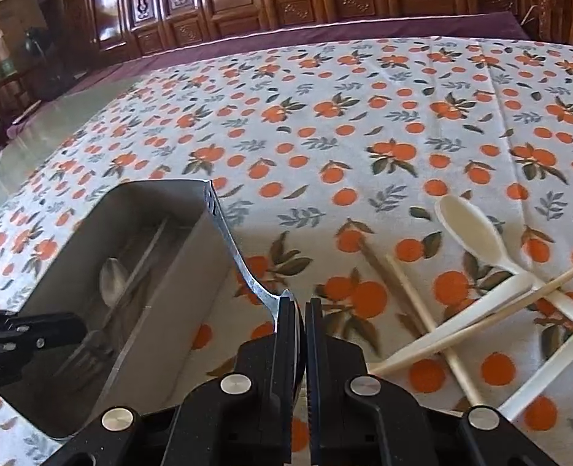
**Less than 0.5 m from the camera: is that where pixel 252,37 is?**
no

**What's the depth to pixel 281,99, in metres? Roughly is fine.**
0.48 m

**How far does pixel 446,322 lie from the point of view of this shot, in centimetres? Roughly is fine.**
19 cm

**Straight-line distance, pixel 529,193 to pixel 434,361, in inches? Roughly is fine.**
7 in

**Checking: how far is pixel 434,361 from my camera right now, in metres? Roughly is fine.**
0.19 m

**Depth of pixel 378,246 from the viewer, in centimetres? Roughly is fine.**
26 cm

